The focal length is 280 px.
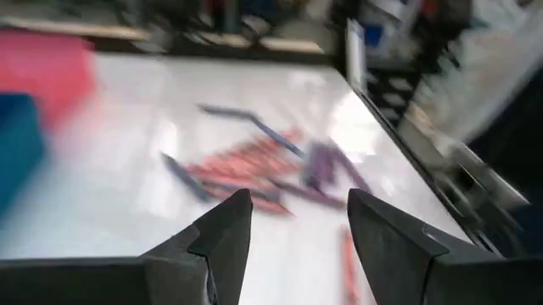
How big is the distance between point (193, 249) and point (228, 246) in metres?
0.014

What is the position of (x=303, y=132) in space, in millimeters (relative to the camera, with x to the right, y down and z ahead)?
(45, -35, 420)

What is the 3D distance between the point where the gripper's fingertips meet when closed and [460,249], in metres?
0.058

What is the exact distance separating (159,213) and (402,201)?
0.917ft

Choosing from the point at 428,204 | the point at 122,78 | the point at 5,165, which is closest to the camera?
the point at 5,165

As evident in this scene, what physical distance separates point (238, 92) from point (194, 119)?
0.116 m

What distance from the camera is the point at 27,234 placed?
0.237 meters

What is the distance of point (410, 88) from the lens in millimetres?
706

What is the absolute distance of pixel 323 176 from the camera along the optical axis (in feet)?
1.136

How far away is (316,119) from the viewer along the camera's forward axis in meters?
0.455

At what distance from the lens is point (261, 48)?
2.076 feet

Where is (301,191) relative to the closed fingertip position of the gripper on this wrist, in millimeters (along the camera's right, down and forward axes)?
(22, 23, 212)

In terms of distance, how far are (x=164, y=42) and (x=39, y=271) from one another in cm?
64.1

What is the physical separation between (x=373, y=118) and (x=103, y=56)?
529 millimetres

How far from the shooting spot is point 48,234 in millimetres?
240

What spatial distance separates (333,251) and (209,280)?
23.2 cm

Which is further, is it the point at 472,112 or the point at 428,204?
the point at 472,112

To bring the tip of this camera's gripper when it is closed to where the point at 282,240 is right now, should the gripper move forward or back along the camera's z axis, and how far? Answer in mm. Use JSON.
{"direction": "forward", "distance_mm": 164}

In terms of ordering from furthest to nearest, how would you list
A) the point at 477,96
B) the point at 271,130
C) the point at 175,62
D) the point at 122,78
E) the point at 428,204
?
the point at 477,96, the point at 175,62, the point at 122,78, the point at 271,130, the point at 428,204

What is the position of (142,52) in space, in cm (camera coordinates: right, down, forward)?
(-27.7, -21.7, 57.4)

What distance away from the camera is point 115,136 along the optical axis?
1.158ft

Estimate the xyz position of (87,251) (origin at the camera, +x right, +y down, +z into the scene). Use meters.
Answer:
(-0.159, 0.082, 0.233)

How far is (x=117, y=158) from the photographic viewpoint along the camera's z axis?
325 millimetres

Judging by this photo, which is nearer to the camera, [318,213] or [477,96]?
[318,213]

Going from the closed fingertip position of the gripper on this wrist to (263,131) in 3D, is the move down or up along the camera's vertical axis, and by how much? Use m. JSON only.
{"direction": "up", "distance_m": 0.054}

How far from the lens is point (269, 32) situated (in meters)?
0.608

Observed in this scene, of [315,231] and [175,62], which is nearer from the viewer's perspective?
[315,231]
